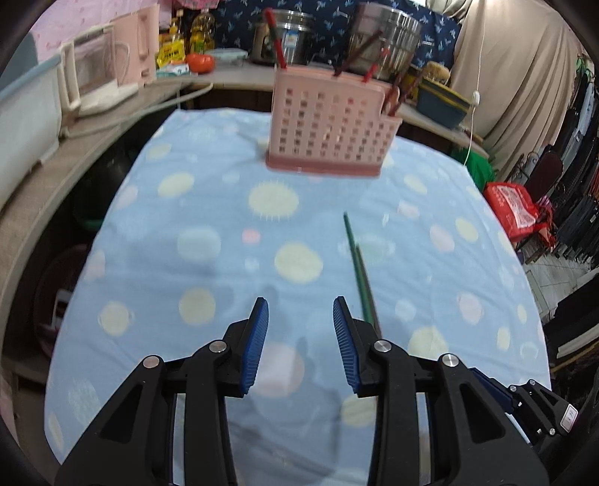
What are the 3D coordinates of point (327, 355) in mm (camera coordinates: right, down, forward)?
(23, 95, 177)

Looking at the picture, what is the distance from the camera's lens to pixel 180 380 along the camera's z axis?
2.42 inches

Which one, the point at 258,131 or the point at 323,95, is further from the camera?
the point at 258,131

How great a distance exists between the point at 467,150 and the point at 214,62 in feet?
3.420

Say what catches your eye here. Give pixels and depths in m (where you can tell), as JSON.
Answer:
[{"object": "pink kettle", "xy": [138, 49]}, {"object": "red bag", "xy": [511, 209]}, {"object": "blue basin", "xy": [442, 100], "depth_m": 0.566}, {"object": "pink perforated utensil holder", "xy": [330, 123], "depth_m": 0.269}, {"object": "blue dotted cloth", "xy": [187, 224], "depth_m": 0.238}]

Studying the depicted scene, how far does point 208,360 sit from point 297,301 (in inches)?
5.56

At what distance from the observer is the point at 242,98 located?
1.954ft

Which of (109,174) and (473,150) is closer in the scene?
(109,174)

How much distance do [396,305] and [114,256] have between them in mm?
309

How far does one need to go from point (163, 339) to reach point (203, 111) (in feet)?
1.554

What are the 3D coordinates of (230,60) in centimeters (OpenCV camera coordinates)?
(-24.4, -64.0, 59.6)

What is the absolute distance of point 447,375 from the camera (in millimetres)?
56

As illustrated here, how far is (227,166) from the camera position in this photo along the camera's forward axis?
31.2 centimetres

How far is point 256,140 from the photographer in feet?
1.213

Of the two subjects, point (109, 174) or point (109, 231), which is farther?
point (109, 174)

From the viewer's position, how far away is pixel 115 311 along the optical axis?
16.1 cm

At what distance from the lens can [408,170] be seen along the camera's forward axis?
392 millimetres

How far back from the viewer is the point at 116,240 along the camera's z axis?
20.6cm
